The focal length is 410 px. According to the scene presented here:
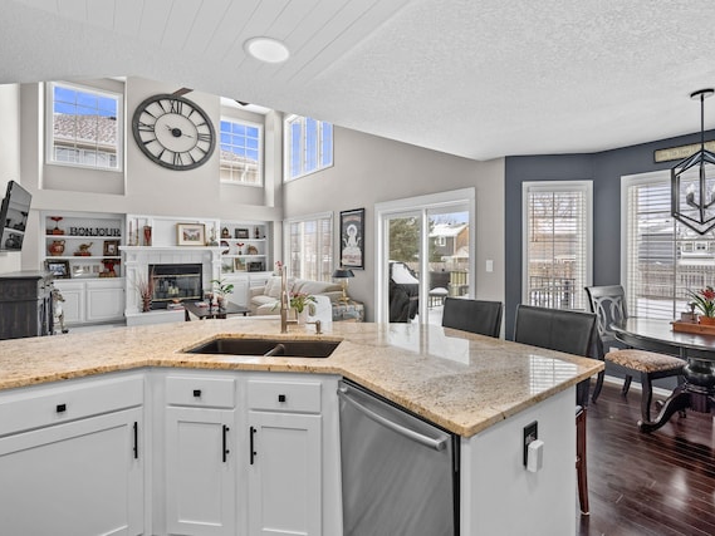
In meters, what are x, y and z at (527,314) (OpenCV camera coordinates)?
(1.03, 0.28, 2.43)

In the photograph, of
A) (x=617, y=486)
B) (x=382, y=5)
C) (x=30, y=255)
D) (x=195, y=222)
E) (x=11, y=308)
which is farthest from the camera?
(x=195, y=222)

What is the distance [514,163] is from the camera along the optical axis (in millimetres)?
4468

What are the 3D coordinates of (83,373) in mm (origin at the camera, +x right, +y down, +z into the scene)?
(-1130, 437, 1742)

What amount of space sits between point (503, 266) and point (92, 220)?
280 inches

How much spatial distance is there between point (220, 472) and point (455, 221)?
4035 mm

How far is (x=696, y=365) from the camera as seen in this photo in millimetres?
3005

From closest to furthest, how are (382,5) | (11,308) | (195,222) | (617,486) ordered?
(382,5)
(617,486)
(11,308)
(195,222)

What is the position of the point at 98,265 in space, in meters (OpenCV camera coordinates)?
(-4.68, -0.05, 7.63)

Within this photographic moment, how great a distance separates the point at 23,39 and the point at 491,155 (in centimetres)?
387

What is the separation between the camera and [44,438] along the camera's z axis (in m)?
1.66

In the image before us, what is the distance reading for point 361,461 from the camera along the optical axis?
1581 millimetres

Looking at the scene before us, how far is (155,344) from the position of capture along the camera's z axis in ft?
7.13

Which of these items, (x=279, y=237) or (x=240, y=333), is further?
(x=279, y=237)

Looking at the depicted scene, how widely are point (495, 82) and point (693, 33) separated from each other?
991mm

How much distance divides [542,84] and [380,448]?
7.90 ft

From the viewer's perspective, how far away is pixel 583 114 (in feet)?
10.3

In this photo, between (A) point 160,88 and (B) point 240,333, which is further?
(A) point 160,88

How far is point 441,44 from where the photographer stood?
2.11 meters

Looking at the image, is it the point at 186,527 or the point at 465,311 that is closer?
the point at 186,527

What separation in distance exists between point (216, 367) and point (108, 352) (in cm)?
62

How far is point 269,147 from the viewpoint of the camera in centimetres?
939

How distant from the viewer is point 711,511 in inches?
81.3
